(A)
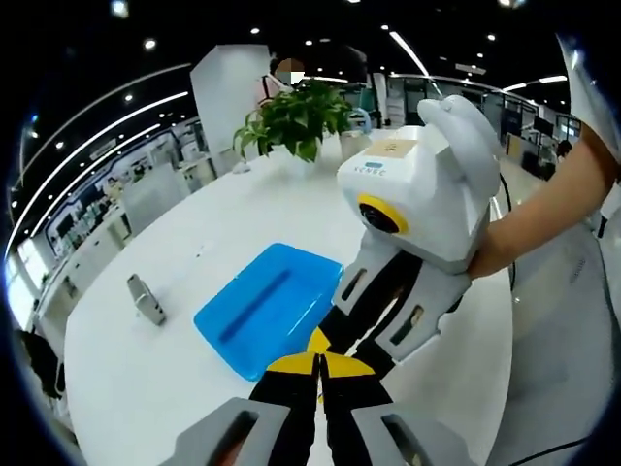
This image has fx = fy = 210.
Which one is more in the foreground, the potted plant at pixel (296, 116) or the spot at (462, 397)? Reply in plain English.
The closer one is the spot at (462, 397).
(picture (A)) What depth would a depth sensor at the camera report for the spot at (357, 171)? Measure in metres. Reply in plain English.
I'd estimate 0.086 m.
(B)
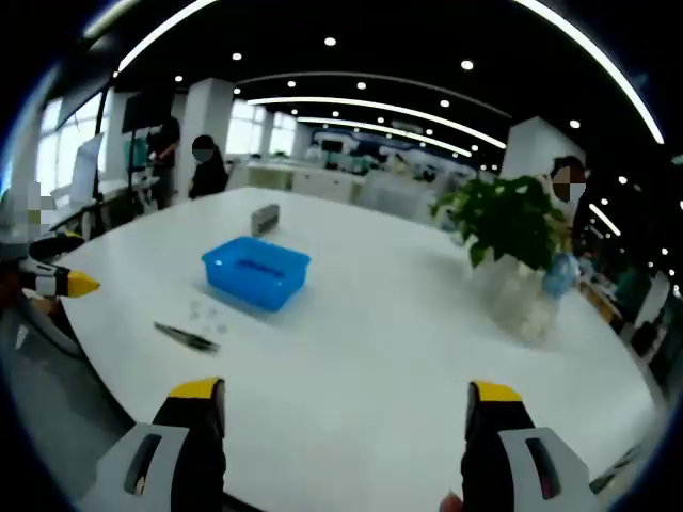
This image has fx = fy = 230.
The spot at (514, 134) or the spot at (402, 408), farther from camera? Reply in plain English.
It would be the spot at (514, 134).
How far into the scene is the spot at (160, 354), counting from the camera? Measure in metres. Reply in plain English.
About 0.198 m from the camera.
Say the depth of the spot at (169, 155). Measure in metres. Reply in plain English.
Estimated at 1.667 m.
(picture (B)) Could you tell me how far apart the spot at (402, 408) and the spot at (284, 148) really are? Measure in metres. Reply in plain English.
About 6.375 m, straight-line.
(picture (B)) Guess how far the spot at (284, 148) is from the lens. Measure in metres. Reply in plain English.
5.282 m or so.
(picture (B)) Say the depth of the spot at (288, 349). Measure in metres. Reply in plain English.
0.272 m or so.
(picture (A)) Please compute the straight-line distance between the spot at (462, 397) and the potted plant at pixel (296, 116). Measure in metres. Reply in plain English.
Close to 0.660 m.
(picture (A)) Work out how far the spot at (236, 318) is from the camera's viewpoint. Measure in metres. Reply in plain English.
Depth: 0.260 m.
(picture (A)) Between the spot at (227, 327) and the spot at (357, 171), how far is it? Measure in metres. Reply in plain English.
Straight line: 0.263 m.
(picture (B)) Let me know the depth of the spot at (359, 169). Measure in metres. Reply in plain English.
Estimated at 5.003 m.
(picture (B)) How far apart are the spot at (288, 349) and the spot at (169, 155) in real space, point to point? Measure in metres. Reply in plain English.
Around 2.731 m, point to point.
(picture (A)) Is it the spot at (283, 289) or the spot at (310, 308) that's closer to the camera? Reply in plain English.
The spot at (310, 308), I think.
